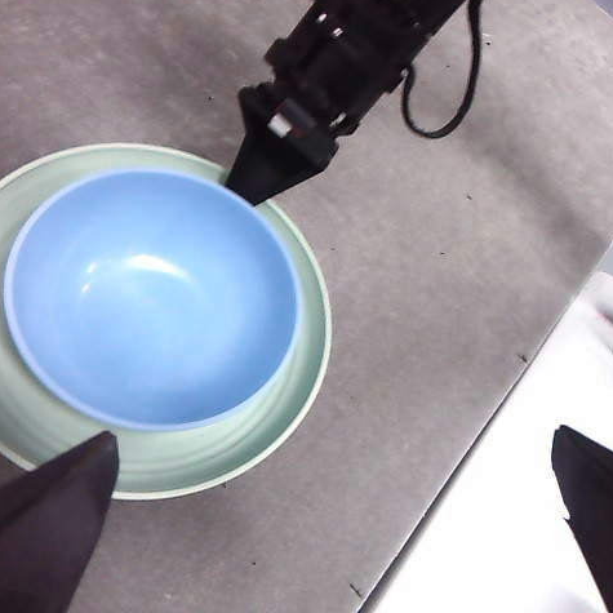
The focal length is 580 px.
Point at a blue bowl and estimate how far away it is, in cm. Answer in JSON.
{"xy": [151, 289], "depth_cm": 36.4}
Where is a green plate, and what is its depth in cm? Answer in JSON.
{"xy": [27, 425], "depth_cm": 28.7}
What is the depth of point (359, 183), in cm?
49.7
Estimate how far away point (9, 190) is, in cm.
33.0
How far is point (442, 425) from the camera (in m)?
0.402
